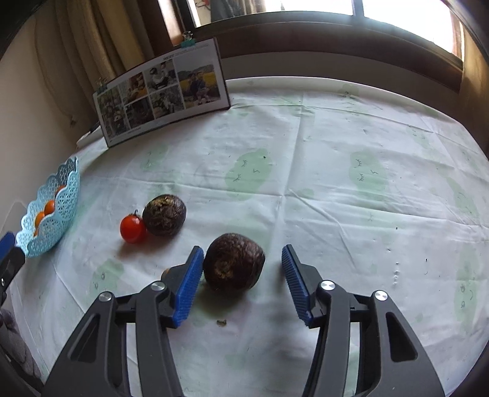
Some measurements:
Operator: I'm curious how wide the dark wrinkled fruit seen at 233,266 is.
1. 25 millimeters 2. 36 millimeters 3. 18 millimeters
Robot: 2
Operator: Which is the far one, the red tomato seen at 132,228 or the dark wrinkled fruit seen at 233,266?
1. the dark wrinkled fruit 2. the red tomato
Robot: 2
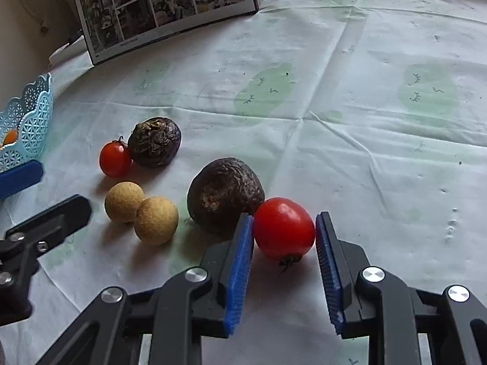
Operator: I'm curious how wide the tomato seen at 284,227 is. Roughly is fine.
Robot: 28 millimeters.
Operator: Which is the far one, the tomato seen at 284,227 or the counter seen at 425,144?
1. the counter 2. the tomato
Robot: 1
